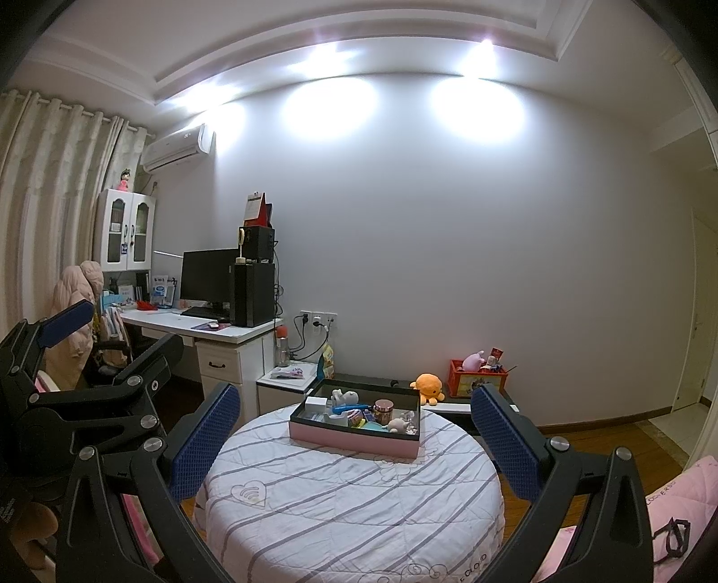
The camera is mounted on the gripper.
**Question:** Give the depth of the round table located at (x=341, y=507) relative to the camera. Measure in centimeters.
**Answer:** 35.4 centimeters

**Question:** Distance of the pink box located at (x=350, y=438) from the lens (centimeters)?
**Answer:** 51.6 centimeters

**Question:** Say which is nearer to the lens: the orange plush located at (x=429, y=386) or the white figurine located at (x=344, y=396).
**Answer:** The white figurine

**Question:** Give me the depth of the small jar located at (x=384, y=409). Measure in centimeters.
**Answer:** 61.2 centimeters

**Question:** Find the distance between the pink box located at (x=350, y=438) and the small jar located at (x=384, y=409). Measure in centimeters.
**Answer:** 12.6 centimeters

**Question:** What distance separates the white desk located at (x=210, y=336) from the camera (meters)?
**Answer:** 1.292 meters

